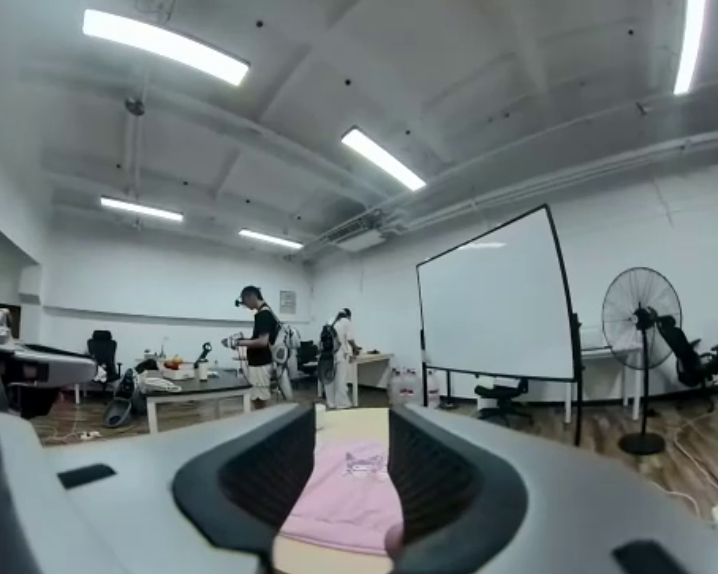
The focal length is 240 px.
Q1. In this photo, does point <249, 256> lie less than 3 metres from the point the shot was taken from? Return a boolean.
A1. False

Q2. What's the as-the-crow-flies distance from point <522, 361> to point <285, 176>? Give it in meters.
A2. 3.65 metres.

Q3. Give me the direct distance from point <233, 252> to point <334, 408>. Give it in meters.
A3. 3.82 metres.

